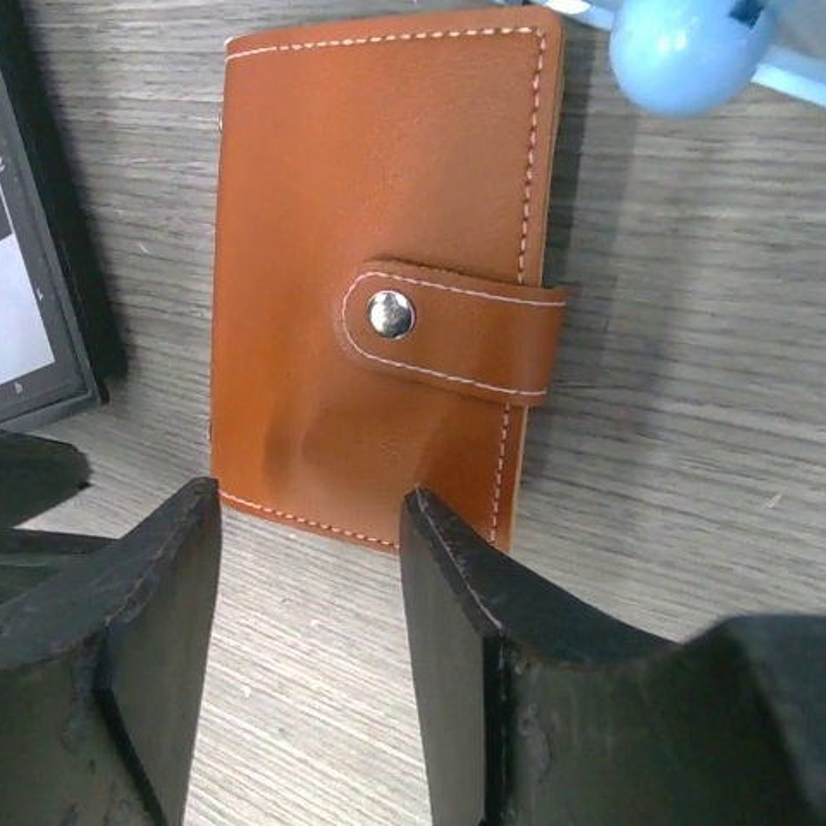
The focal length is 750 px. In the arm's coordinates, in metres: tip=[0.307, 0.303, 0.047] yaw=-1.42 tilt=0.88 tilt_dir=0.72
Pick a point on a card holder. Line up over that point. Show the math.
Card holder: pixel (388, 319)
Going straight down, the gripper lands at: (343, 484)
Error right in the image ~ 0.013 m
Error up in the image ~ 0.035 m
Image right, in the arm's axes = (cos(yaw), sin(yaw)) = (cos(-1.42), sin(-1.42)) = (0.150, -0.989)
Image up, in the arm's axes = (-sin(yaw), cos(yaw)) = (0.989, 0.150)
Move = error right * image right + error up * image up = 0.013 * (0.150, -0.989) + 0.035 * (0.989, 0.150) = (0.037, -0.008) m
New position = tip + move = (0.307, 0.303) + (0.037, -0.008) = (0.344, 0.295) m
Length of the move = sqrt(0.037**2 + (-0.008)**2) = 0.038 m
Lined up already (within 0.02 m)? 0.038 >= 0.02, so no
